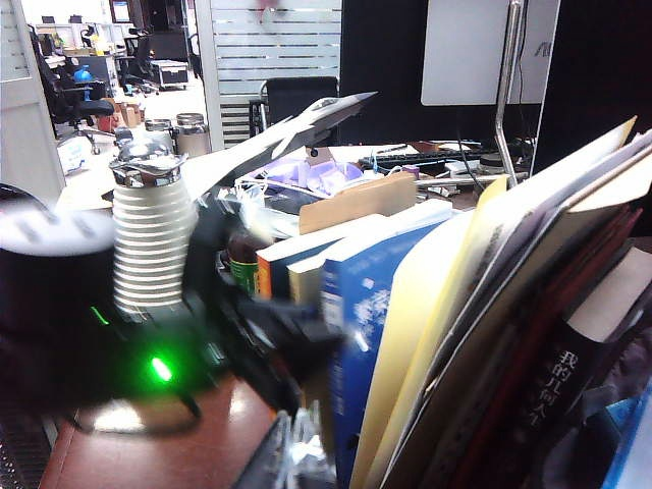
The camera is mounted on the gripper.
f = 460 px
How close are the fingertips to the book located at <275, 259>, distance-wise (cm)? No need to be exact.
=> 28 cm in a straight line.
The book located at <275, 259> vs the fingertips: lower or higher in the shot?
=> In the shot, the book located at <275, 259> appears higher than the fingertips.
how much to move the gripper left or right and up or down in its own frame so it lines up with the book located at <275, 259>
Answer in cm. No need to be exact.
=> The gripper should go 4 cm left and 12 cm down.
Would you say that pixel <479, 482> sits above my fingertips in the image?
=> No.
